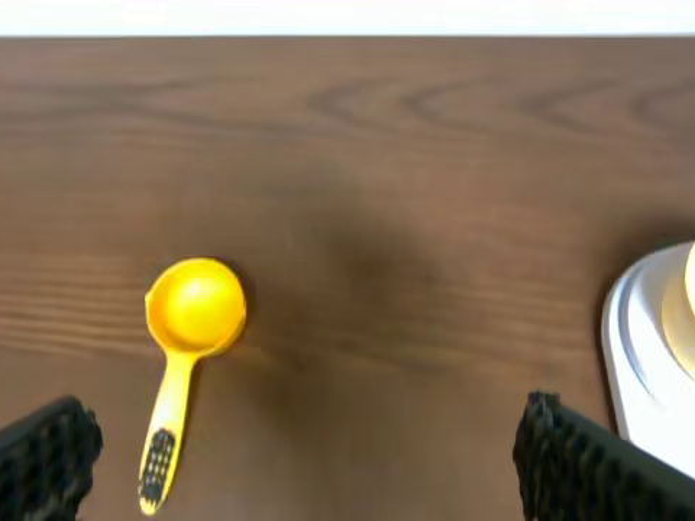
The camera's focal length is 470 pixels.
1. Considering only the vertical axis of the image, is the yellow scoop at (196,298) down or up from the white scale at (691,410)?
up
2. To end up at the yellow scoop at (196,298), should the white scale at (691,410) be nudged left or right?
left
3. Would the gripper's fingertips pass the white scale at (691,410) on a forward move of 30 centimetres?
yes
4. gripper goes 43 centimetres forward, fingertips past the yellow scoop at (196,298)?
yes
